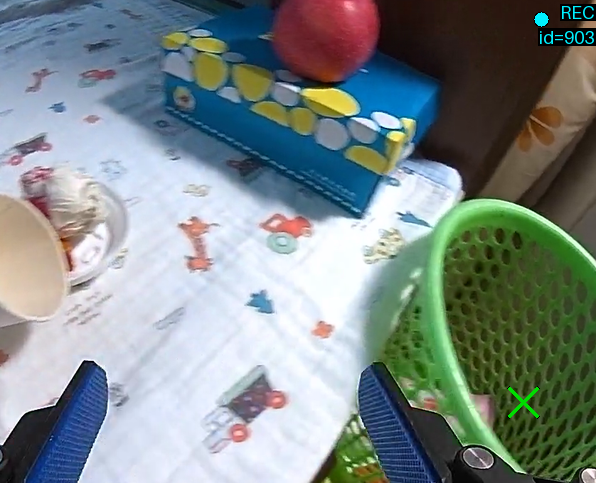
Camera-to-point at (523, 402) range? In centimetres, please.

~41.6 cm

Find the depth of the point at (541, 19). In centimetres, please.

~32.0 cm

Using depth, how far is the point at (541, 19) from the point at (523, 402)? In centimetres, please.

~38.6 cm

